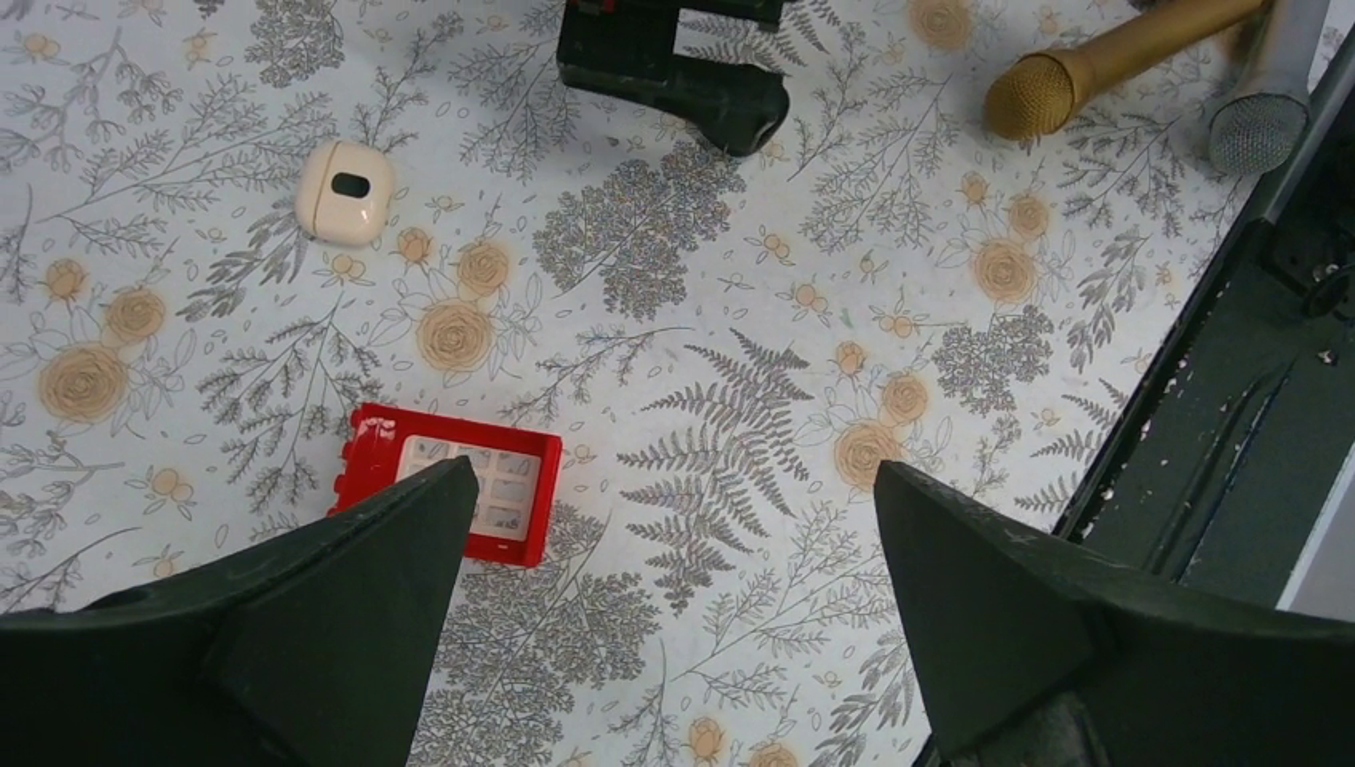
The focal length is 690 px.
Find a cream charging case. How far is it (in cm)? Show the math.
Pixel: (345, 190)
Opposite edges: (333, 241), (357, 143)
Size in the image = √((357 - 333)² + (241 - 143)²) = 101 px
True size ≈ 5.3 cm
Depth = focal length · true size / size in the image = 690 · 5.3 / 101 = 36.2 cm
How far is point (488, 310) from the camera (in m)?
0.374
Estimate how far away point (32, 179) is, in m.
0.354
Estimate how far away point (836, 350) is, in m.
0.396
